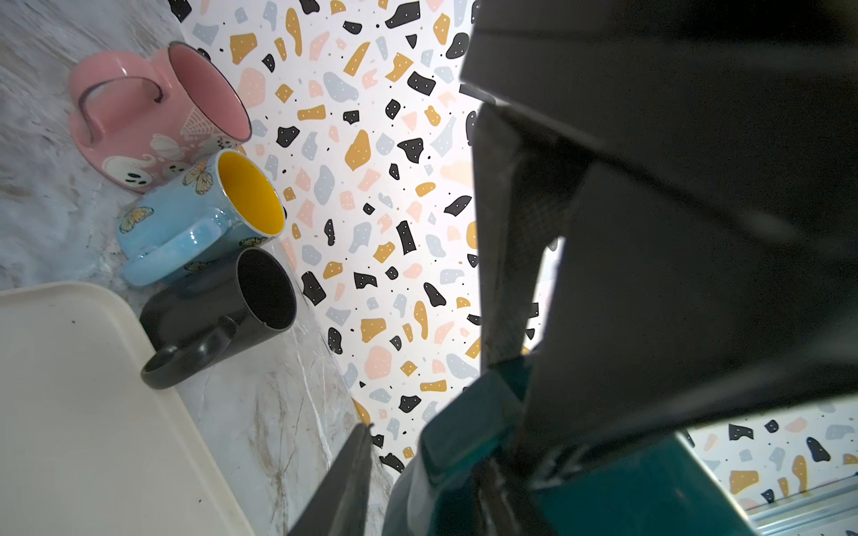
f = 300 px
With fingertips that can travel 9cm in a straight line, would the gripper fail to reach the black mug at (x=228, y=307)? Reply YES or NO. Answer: YES
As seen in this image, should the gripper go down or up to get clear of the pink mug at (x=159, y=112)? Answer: down
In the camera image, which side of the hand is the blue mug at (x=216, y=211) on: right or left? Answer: left
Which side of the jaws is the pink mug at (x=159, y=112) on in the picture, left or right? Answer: left
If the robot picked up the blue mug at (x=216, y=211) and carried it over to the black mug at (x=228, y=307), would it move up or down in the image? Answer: down
